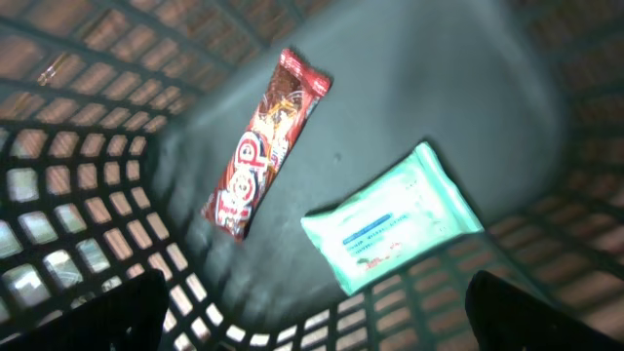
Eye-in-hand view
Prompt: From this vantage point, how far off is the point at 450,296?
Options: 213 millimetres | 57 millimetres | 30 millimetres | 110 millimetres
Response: 213 millimetres

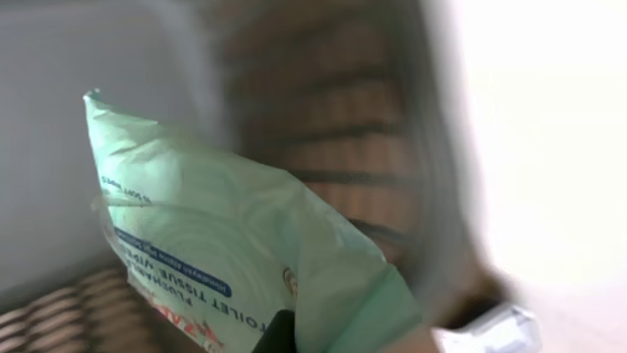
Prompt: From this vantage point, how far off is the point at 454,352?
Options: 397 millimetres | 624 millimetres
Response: 624 millimetres

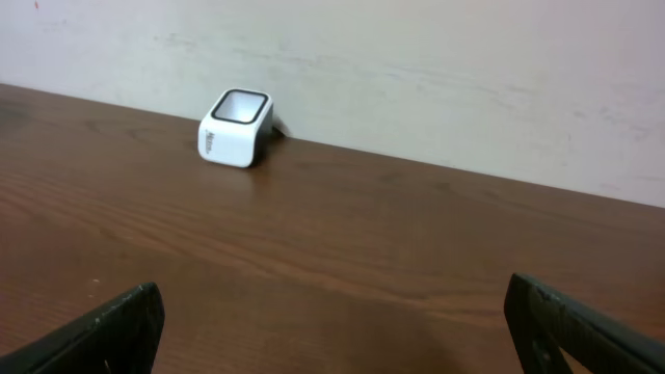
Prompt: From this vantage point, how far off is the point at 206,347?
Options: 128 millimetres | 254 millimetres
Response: 254 millimetres

